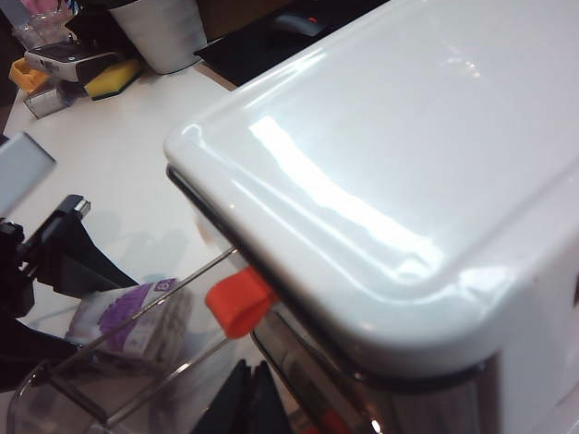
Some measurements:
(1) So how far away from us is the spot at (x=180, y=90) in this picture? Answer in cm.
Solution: About 70.6 centimetres.
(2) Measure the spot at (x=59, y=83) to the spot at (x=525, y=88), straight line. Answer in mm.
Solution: About 967 millimetres.
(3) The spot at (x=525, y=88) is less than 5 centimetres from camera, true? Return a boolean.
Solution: False
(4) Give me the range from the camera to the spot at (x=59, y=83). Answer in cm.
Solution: About 87.3 centimetres.
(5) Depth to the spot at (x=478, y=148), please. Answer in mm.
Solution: About 91 millimetres.
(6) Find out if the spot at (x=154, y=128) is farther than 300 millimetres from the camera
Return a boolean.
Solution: True
